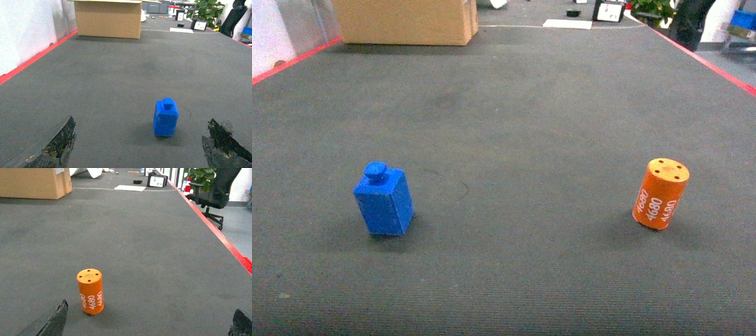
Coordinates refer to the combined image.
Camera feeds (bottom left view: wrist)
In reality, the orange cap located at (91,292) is 42 mm wide.
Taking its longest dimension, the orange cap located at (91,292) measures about 90 mm.
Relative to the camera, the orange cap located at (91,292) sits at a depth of 358 mm.
